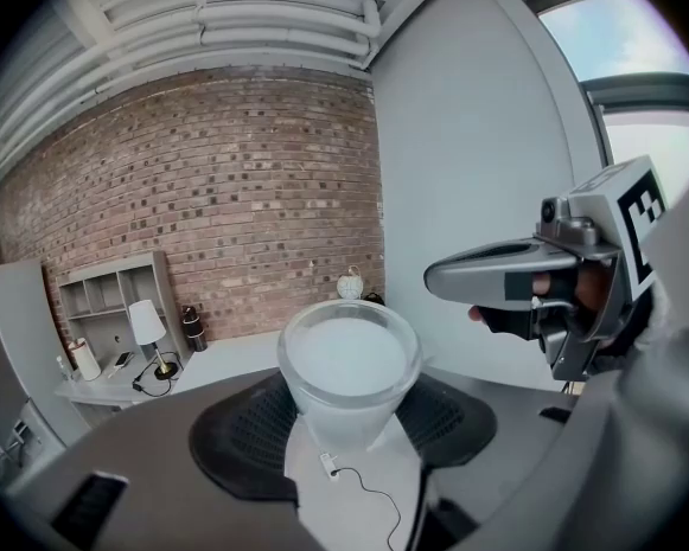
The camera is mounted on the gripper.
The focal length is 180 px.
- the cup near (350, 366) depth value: 6.1 cm
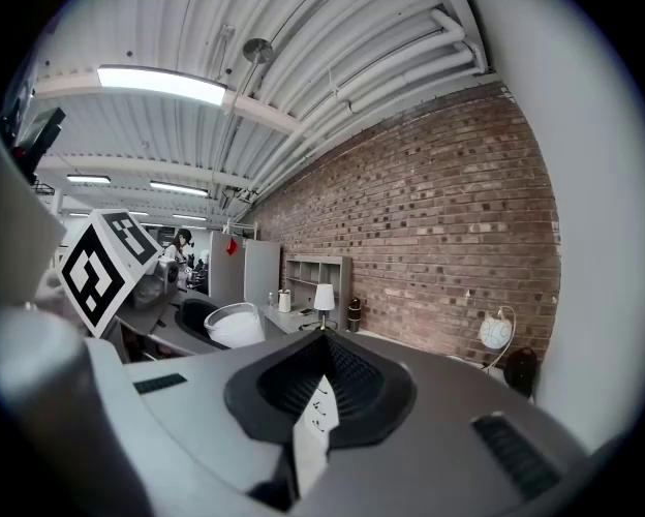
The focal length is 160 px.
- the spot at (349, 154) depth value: 135.0 cm
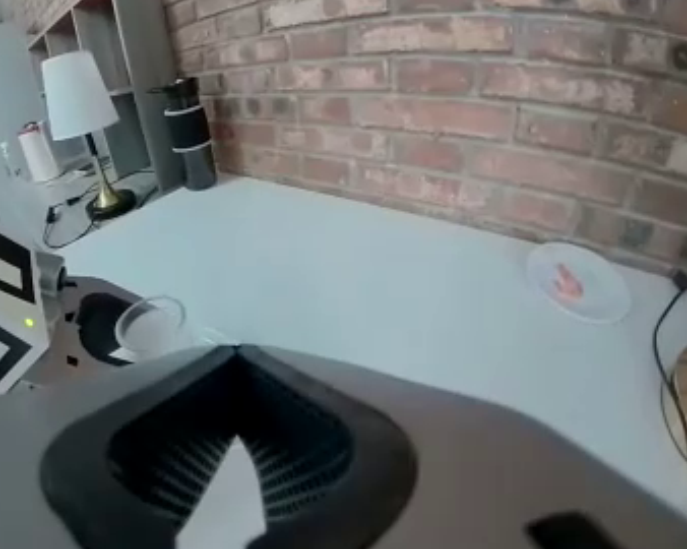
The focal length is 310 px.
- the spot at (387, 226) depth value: 52.2 cm
